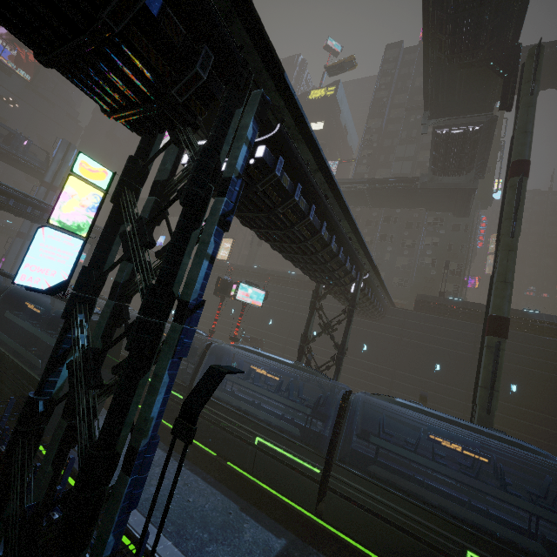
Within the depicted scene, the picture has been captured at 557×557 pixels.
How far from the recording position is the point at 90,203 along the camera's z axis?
6551 mm

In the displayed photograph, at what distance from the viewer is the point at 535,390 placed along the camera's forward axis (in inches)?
877

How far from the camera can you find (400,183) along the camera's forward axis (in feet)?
108

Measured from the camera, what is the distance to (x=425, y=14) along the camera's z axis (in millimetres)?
19297

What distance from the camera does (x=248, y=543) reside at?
10.1m

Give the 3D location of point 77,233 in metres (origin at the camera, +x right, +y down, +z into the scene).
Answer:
(-4.62, -1.03, 6.42)

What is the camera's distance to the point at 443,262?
125 feet

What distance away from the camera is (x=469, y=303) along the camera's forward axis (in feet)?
87.2

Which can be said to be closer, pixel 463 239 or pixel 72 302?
pixel 72 302

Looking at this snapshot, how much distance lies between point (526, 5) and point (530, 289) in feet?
245

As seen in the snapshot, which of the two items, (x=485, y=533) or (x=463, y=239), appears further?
(x=463, y=239)

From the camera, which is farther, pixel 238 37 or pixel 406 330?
pixel 406 330

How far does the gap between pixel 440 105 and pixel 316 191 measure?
2310 centimetres

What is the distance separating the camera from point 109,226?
6.84 m

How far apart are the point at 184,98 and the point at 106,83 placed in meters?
1.53

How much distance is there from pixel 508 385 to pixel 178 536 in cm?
2625

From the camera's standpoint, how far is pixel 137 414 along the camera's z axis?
58.6ft

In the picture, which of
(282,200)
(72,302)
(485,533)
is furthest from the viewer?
(485,533)

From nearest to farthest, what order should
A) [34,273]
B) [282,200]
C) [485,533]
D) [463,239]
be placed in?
1. [34,273]
2. [282,200]
3. [485,533]
4. [463,239]

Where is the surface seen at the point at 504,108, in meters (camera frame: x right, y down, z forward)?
(14.56, -10.97, 17.95)

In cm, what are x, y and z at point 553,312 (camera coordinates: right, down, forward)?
(6507, 815, 6600)

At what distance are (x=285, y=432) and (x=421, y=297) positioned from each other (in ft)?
67.5

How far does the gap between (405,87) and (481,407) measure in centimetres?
5441
